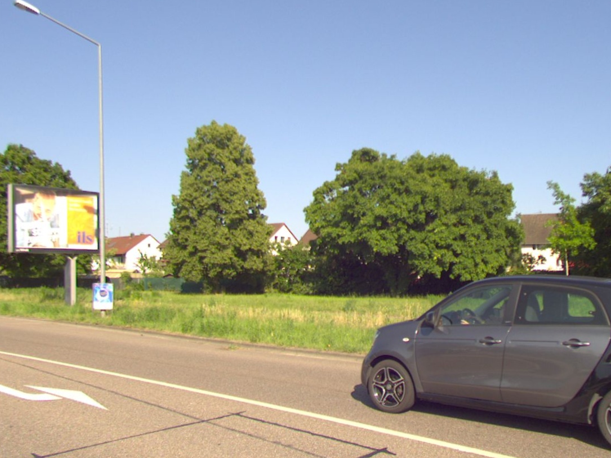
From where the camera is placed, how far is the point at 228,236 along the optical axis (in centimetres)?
4802

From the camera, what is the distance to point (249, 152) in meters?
51.8

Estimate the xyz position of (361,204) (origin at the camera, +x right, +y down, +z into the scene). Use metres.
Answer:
(3.65, -1.54, 36.41)

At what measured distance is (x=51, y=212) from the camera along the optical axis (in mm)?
25538

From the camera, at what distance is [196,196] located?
4844 centimetres

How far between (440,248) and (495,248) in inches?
269

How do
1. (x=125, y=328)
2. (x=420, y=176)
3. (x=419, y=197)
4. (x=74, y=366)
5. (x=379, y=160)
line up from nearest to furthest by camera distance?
(x=74, y=366)
(x=125, y=328)
(x=419, y=197)
(x=420, y=176)
(x=379, y=160)

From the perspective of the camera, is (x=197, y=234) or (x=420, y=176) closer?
(x=420, y=176)

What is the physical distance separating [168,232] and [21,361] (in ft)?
127

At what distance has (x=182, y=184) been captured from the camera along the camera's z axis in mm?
48756

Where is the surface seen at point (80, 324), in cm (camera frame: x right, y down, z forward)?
(-744, 311, 1904)

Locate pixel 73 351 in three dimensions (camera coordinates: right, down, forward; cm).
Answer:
(-506, 260, 1247)

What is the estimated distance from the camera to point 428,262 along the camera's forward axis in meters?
39.8

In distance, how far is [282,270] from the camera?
5407cm

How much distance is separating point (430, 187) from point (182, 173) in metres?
24.9

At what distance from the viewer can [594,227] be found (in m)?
37.4

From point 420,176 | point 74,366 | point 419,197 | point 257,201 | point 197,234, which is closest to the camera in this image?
point 74,366

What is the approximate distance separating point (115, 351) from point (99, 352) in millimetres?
310

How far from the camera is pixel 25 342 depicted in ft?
46.7

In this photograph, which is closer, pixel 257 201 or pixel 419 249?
pixel 419 249

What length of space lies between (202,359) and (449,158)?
33.2 metres

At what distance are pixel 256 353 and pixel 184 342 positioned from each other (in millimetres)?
3196

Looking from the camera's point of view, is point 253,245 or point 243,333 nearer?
point 243,333
